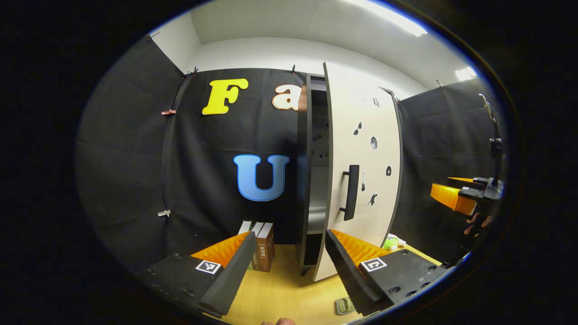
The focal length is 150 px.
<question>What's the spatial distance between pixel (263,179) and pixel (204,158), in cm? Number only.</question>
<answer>38</answer>
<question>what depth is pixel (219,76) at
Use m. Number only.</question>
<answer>0.74</answer>
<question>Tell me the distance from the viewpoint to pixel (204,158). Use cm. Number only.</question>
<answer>73</answer>
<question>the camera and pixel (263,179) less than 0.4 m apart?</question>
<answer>no</answer>
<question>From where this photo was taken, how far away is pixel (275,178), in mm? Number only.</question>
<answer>842</answer>
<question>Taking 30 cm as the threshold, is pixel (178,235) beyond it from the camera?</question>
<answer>yes</answer>
